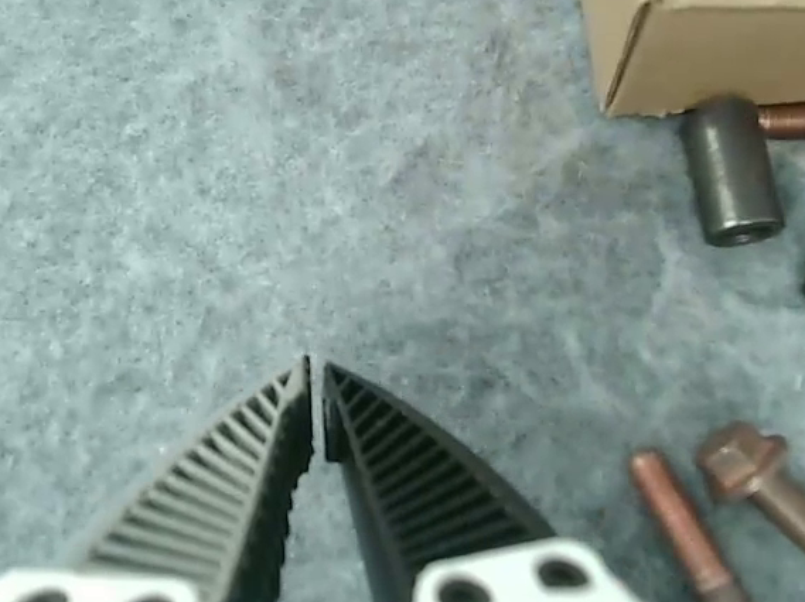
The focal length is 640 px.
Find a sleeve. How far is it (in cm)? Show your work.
Location: (732, 173)
Opposite edges: (714, 98), (746, 243)
Apparent size = sqrt((746 - 714)^2 + (243 - 98)^2) = 148 px
True size ≈ 3.6 cm
Depth = focal length * true size / apparent size = 640 * 3.6 / 148 = 15.6 cm
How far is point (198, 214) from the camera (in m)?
0.176
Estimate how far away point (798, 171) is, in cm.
15.8
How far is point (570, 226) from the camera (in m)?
0.162
